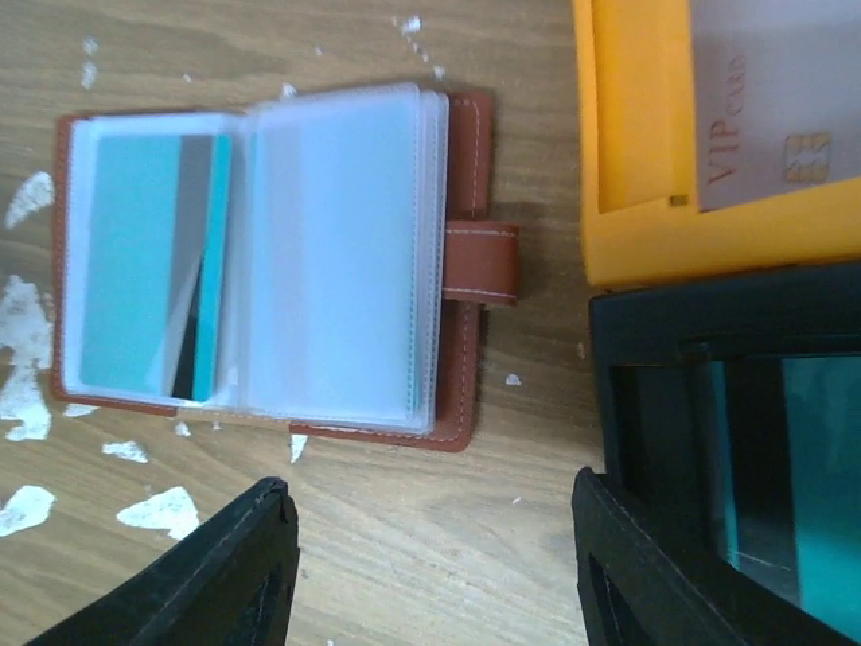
(1) Find the offset of the leather strap at pixel x=479, y=268 from the fingertip point, expressed in the gripper frame. In mm, please.
Solution: 12 millimeters right, then 23 millimeters up, then 62 millimeters forward
(2) Find the offset of the yellow bin at pixel x=647, y=232 from the fingertip point, expressed in the gripper frame. In mm, please.
Solution: 41 millimeters right, then 43 millimeters up, then 28 millimeters forward
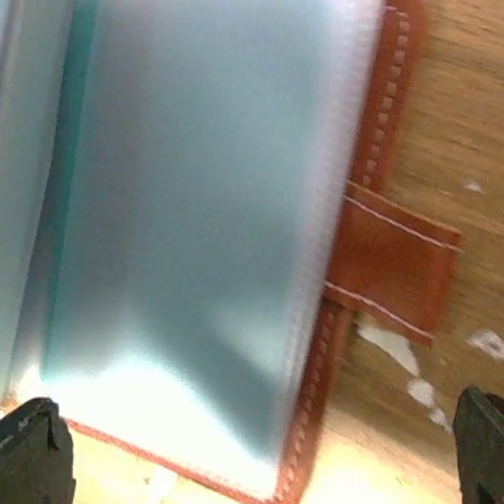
(3) Find the offset of the card holder at pixel x=145, y=234 from the fingertip point, expressed in the gripper frame. In mm, please.
Solution: 25 millimeters left, then 13 millimeters up, then 42 millimeters forward
